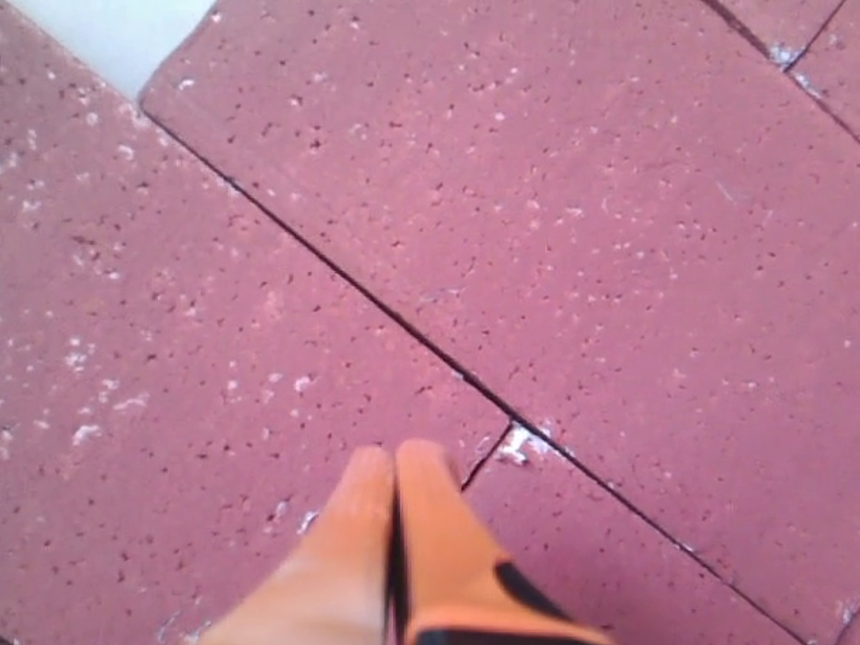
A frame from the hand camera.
In gripper-forward terms, how far away is the second-row brick at pixel column 164, row 399 from the tips? -> 0.053 m.
Is the second-row brick at pixel column 164, row 399 on the gripper's right or left side? -> Left.
